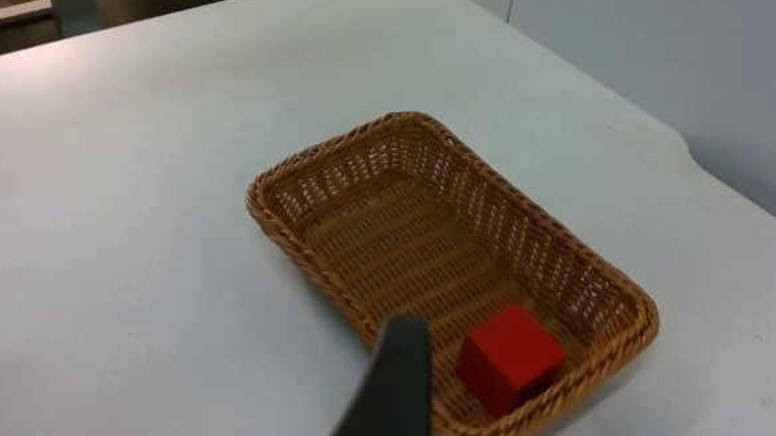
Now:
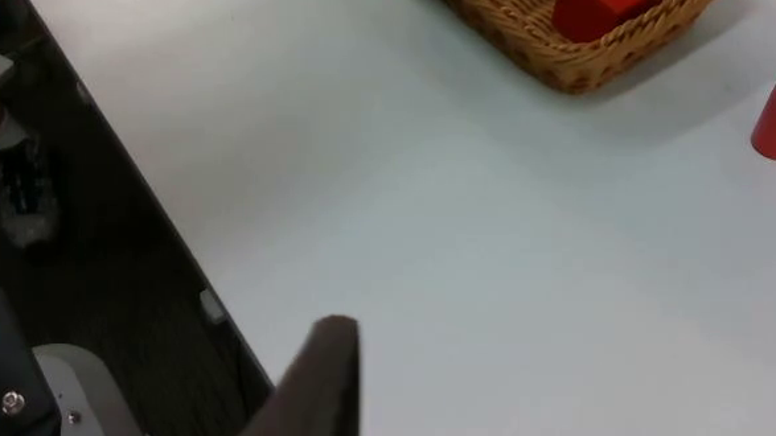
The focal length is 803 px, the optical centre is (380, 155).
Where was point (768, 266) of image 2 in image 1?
out of view
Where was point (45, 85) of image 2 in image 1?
out of view
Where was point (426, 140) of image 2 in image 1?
out of view
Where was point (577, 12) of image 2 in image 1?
[479, 375]
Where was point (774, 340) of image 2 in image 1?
out of view
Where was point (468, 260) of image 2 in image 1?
out of view
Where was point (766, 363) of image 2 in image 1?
out of view
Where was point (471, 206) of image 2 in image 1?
out of view
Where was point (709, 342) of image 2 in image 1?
out of view
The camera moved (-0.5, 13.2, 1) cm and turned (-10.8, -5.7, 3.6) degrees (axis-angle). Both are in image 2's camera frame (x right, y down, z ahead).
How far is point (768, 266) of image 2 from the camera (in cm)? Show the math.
In image 1: out of view, so can't triangulate
Depth ≈ 45.0 cm
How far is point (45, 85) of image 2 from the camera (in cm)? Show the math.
In image 1: out of view, so can't triangulate
Depth ≈ 167.8 cm
